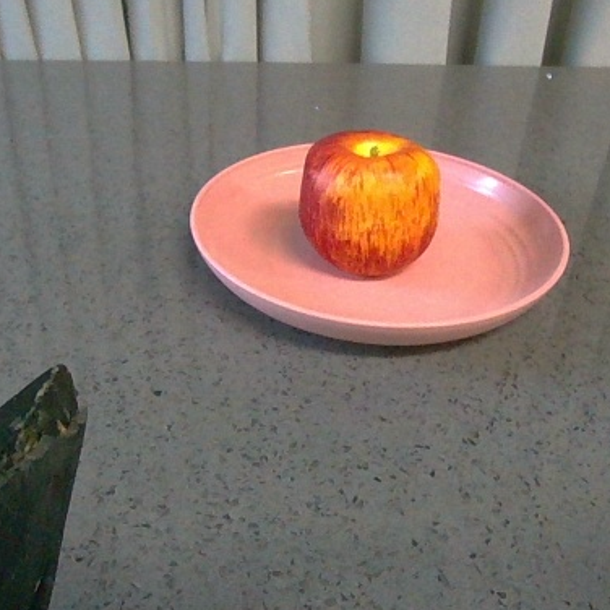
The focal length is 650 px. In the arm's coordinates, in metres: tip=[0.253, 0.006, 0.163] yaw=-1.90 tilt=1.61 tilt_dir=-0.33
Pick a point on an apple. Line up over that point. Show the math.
Apple: at (372, 205)
Spot straight below the gripper: below the picture
Error right in the picture ≈ 0.037 m
Error up in the picture ≈ 0.190 m
Picture right, in the arm's axes = (cos(yaw), sin(yaw)) = (cos(-1.90), sin(-1.90)) = (-0.323, -0.946)
Picture up, in the arm's axes = (-sin(yaw), cos(yaw)) = (0.946, -0.323)
Move = error right × picture right + error up × picture up = 0.037 × (-0.323, -0.946) + 0.190 × (0.946, -0.323) = (0.168, -0.096) m
Target = tip + move = (0.253, 0.006) + (0.168, -0.096) = (0.421, -0.090) m
Distance to move = √(0.168² + (-0.096)²) = 0.193 m
Lined up before the move (within 0.02 m)? 0.193 ≥ 0.02, so no
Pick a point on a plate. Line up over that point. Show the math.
Plate: at (490, 283)
Spot straight below the gripper: below the picture
Error right in the picture ≈ 0.103 m
Error up in the picture ≈ 0.201 m
Picture right, in the arm's axes = (cos(yaw), sin(yaw)) = (cos(-1.90), sin(-1.90)) = (-0.323, -0.946)
Picture up, in the arm's axes = (-sin(yaw), cos(yaw)) = (0.946, -0.323)
Move = error right × picture right + error up × picture up = 0.103 × (-0.323, -0.946) + 0.201 × (0.946, -0.323) = (0.157, -0.162) m
Target = tip + move = (0.253, 0.006) + (0.157, -0.162) = (0.410, -0.156) m
Distance to move = √(0.157² + (-0.162)²) = 0.226 m
Lined up before the move (within 0.02 m)? 0.226 ≥ 0.02, so no
